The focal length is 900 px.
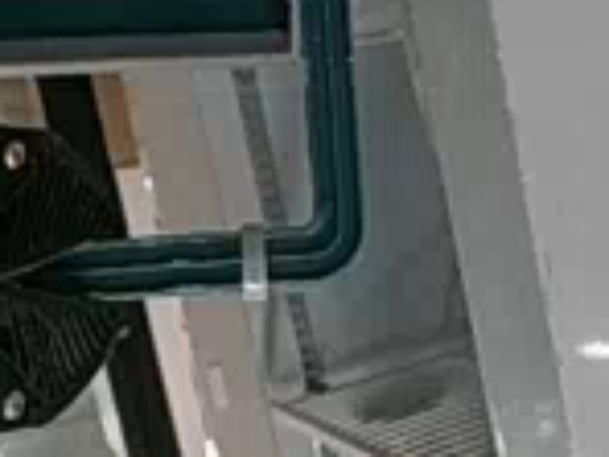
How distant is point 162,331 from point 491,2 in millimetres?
559

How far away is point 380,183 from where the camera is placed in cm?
78.2

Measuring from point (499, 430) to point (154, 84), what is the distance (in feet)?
1.73

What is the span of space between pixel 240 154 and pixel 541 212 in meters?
0.53

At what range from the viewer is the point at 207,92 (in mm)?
740

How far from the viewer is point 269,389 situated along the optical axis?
743 mm

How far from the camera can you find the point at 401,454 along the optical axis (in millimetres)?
516

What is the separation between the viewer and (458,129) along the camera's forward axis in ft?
0.85

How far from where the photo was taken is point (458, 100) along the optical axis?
0.26 m

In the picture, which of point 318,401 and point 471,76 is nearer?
point 471,76

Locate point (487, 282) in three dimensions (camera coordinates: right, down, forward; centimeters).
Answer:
(5.5, 1.6, 26.0)

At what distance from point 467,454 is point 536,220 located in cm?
29.9

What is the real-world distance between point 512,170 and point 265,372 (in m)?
0.53

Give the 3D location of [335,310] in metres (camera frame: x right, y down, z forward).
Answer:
(0.028, 0.071, 0.765)

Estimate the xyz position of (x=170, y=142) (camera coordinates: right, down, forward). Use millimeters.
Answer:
(-103, -68, 731)

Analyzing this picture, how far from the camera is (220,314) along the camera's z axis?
0.73 metres

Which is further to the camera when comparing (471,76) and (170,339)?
(170,339)

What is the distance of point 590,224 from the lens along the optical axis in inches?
9.43

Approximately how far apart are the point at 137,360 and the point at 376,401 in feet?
0.63

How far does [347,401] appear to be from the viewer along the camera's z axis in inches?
27.24
